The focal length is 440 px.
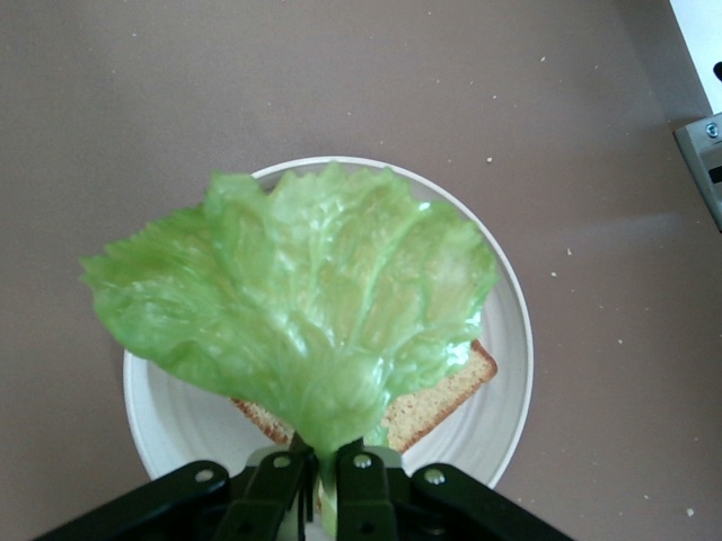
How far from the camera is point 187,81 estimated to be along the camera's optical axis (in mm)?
232

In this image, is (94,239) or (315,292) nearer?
(315,292)

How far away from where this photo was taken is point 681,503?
0.284m

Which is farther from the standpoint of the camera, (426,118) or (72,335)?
(426,118)

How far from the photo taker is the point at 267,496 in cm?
10.1

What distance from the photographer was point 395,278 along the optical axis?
0.128 metres

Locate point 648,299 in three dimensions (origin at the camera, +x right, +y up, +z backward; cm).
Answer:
(19.4, -1.8, -29.5)

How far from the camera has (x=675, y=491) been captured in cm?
28.3

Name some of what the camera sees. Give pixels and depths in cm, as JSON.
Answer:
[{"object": "lettuce leaf", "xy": [293, 300], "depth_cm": 12.1}]

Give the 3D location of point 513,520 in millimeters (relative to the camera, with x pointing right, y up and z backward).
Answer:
(32, -54, -93)

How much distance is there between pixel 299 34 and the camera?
251 mm

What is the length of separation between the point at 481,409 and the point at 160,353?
177 mm

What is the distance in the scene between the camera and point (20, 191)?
207 millimetres

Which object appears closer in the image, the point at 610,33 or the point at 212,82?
the point at 212,82

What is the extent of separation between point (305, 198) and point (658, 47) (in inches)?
13.52

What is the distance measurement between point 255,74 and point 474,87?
136mm

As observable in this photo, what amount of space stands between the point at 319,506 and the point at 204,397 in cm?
9.9

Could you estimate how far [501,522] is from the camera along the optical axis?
0.305ft
